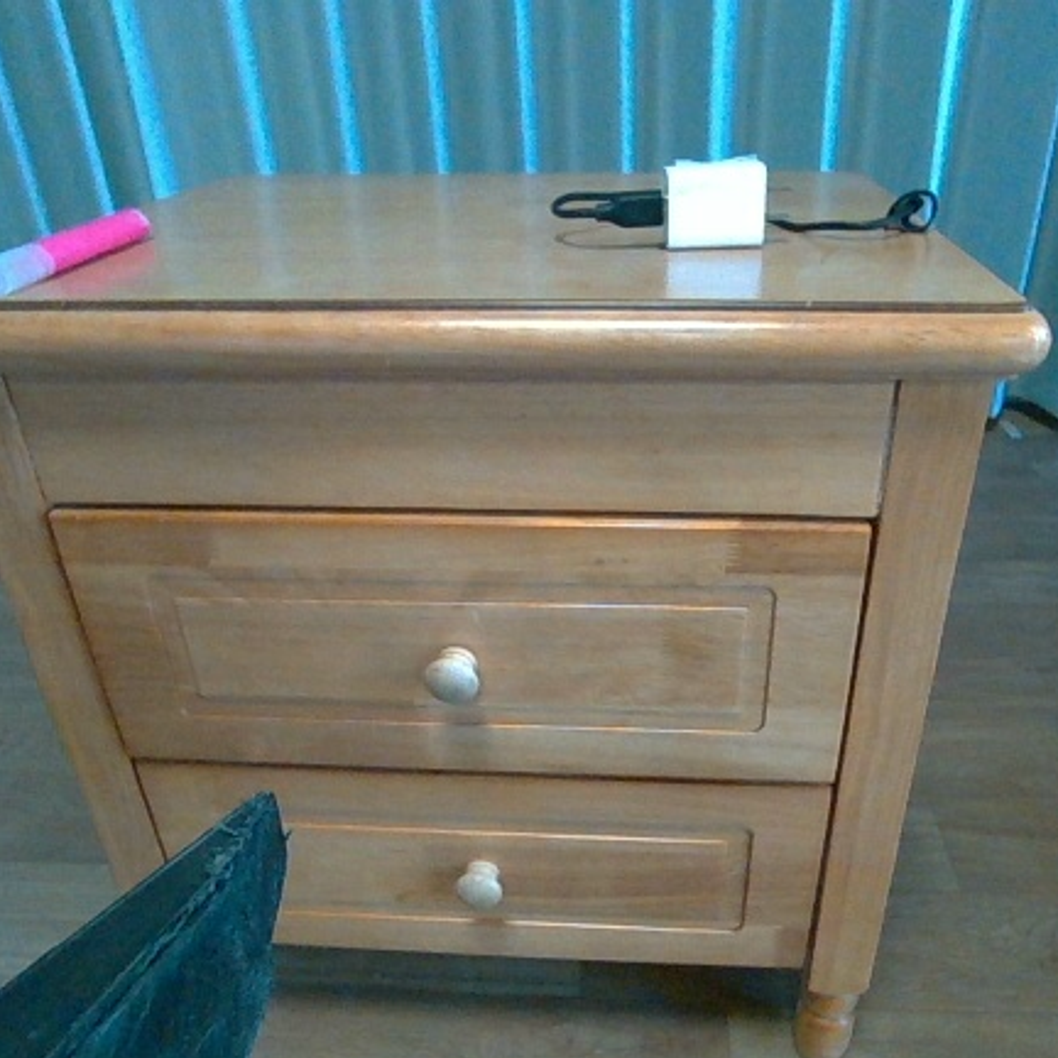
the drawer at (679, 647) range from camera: 45.2 cm
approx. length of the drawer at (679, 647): 36.6 cm
